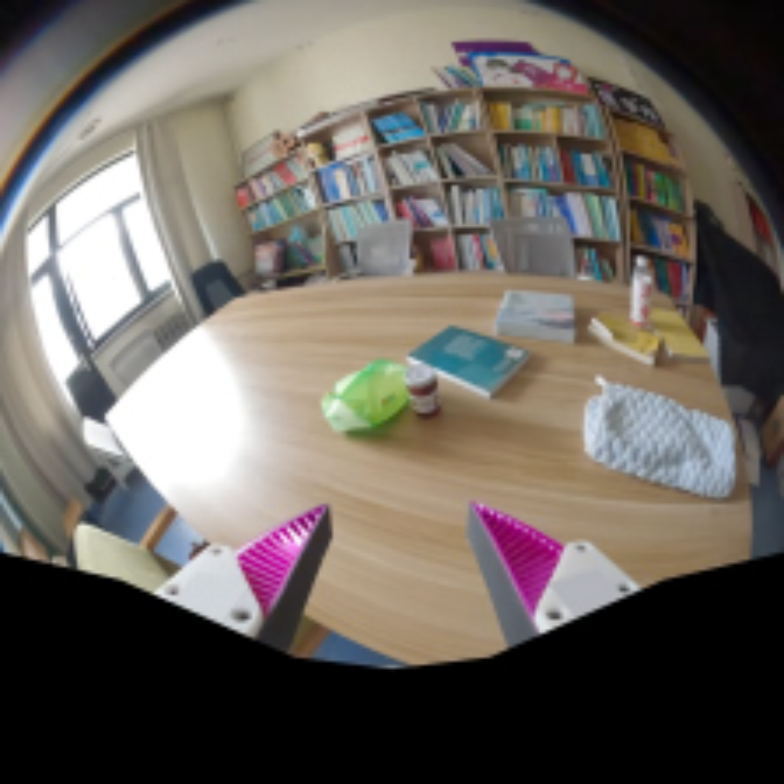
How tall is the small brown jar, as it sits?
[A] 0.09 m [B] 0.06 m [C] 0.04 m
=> [A] 0.09 m
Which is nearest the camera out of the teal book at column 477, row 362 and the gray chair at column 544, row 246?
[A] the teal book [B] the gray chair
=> [A] the teal book
